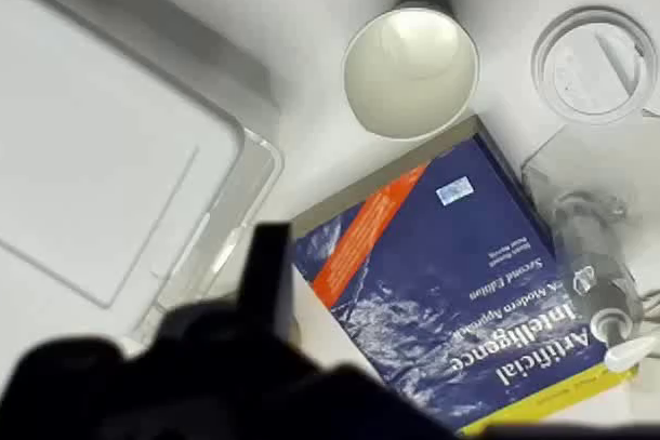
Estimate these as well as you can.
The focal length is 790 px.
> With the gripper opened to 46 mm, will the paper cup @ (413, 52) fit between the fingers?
No.
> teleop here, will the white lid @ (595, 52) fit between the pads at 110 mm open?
Yes.
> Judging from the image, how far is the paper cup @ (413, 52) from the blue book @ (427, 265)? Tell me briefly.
approx 166 mm
